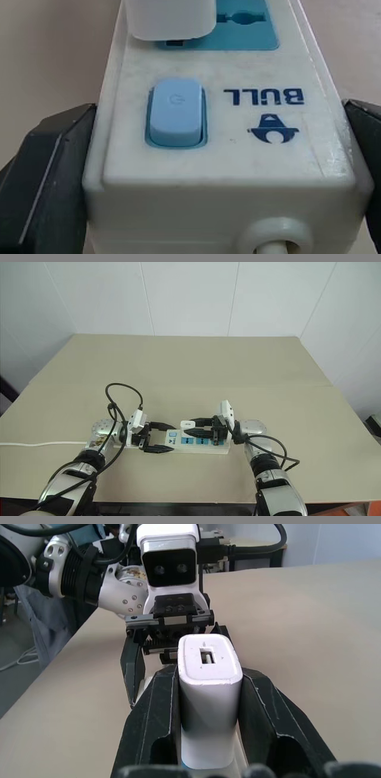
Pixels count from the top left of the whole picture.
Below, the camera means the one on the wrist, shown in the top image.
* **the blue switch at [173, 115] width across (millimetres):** 12
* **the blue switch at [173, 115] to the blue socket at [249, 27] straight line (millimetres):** 44
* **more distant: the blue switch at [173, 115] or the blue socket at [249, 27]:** blue socket
